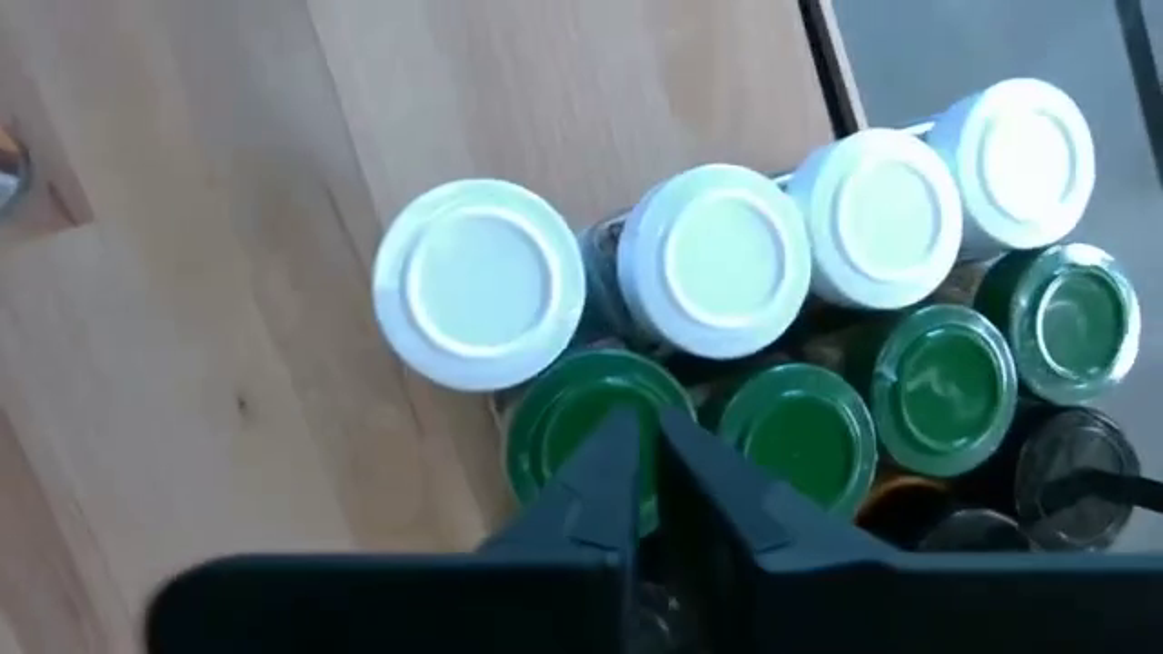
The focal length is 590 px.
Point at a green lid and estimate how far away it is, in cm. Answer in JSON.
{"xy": [942, 400], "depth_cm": 14.8}
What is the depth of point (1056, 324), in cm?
15.8
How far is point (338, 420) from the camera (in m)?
0.261
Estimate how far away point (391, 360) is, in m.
0.265
